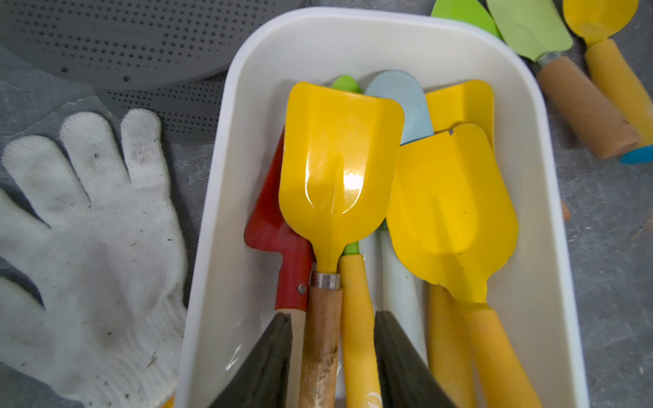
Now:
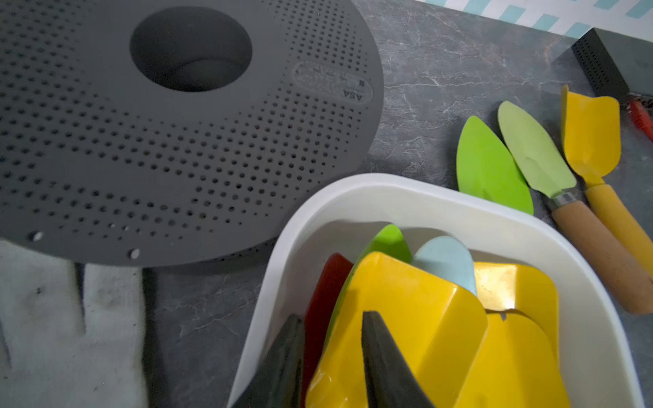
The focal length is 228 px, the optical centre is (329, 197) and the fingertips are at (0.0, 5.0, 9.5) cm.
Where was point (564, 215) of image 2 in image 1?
[545, 74]
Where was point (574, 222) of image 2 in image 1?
[554, 80]
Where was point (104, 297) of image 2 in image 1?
[137, 156]
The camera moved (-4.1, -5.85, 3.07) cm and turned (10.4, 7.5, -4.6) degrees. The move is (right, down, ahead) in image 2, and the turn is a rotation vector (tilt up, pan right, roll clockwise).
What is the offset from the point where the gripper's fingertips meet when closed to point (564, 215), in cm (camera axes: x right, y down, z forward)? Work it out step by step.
Same point in image 1: (545, 74)
Lens distortion: small
Without the rotation = (545, 74) rotated by (-10.4, -7.5, 4.6) degrees = (489, 146)
Disparity in x = 489 - 564 = -75 px
Pixels from centre = 489 - 329 = 160 px
Depth = (focal length · move right - pixels from centre · move ahead) / disparity = (228 · (-4.1) - 160 · 3.07) / (-75) = (-934.8 - 491.2) / (-75) = -1426 / (-75) = 19.0 cm
Right of the camera = (x - centre x) · depth / focal length = (564 - 329) · 19.0 / 228 = 19.6 cm
Down from the camera = (y - centre y) · depth / focal length = (215 - 197) · 19.0 / 228 = 1.5 cm
Offset = (right, down, depth) - fingertips = (19.6, 1.5, 19.0) - (0.0, 5.0, 9.5) = (19.6, -3.5, 9.5) cm
Between the fingers? no
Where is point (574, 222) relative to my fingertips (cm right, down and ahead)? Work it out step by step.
Same point in image 1: (554, 80)
Lens distortion: small
Without the rotation = (554, 80) rotated by (-10.4, -7.5, 4.6) degrees = (496, 151)
Disparity in x = 496 - 574 = -78 px
Pixels from centre = 496 - 329 = 167 px
Depth = (focal length · move right - pixels from centre · move ahead) / disparity = (228 · (-4.1) - 167 · 3.07) / (-78) = (-934.8 - 512.69) / (-78) = -1447.49 / (-78) = 18.6 cm
Right of the camera = (x - centre x) · depth / focal length = (574 - 329) · 18.6 / 228 = 20.0 cm
Down from the camera = (y - centre y) · depth / focal length = (222 - 197) · 18.6 / 228 = 2.0 cm
Offset = (right, down, depth) - fingertips = (20.0, 2.0, 18.6) - (0.0, 5.0, 9.5) = (20.0, -3.0, 9.1) cm
Between the fingers? no
